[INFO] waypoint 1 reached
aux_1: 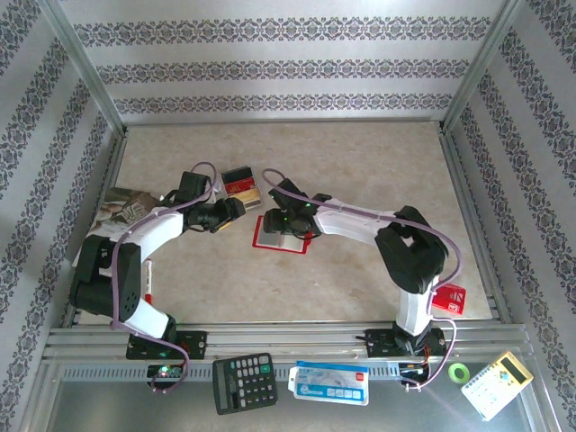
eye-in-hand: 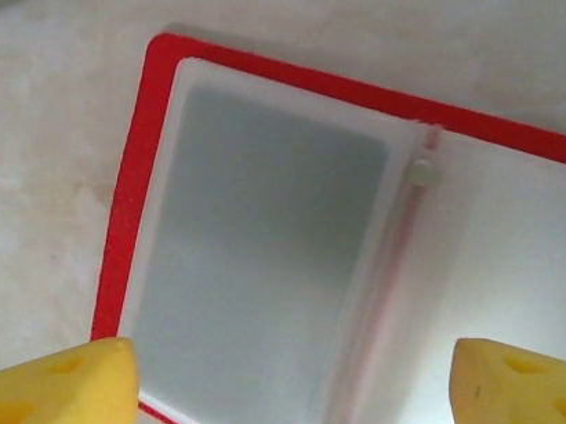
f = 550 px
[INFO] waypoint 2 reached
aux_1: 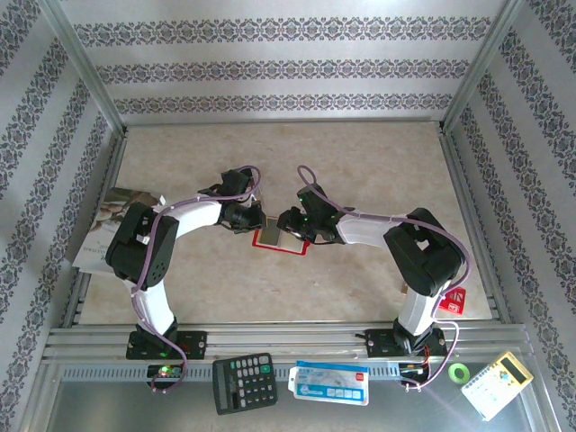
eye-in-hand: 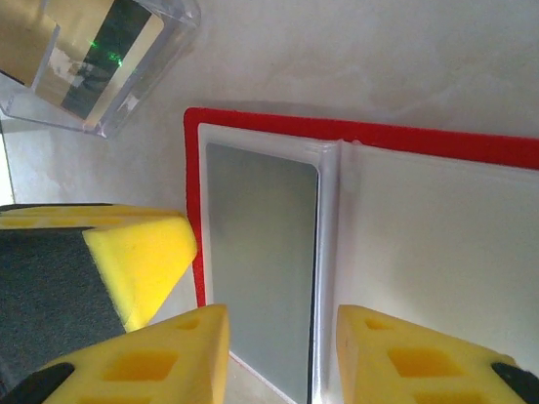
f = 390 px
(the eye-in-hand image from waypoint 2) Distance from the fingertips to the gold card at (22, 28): 161 millimetres.
